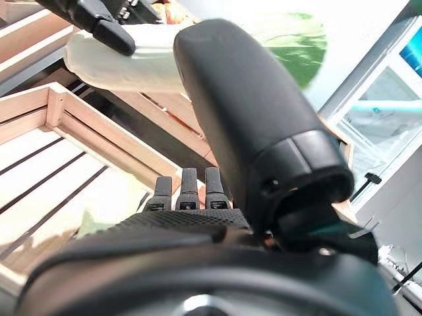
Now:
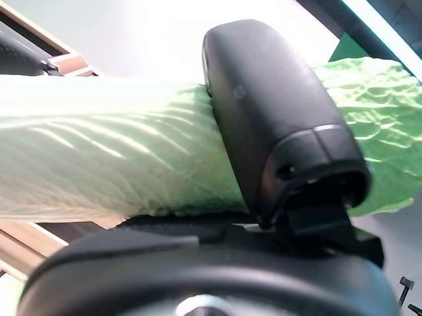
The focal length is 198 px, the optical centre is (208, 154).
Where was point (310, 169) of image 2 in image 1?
on the gripper
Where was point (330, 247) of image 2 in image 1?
on the gripper
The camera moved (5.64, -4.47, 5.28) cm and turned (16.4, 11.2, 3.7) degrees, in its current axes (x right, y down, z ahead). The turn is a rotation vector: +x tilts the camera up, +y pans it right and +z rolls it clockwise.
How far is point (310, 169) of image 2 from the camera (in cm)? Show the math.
Same point in image 1: it moves with the camera, so can't triangulate
Depth by eye ≈ 4.8 cm
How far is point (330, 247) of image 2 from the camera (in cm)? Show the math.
Same point in image 1: it moves with the camera, so can't triangulate
Depth by eye ≈ 5.2 cm
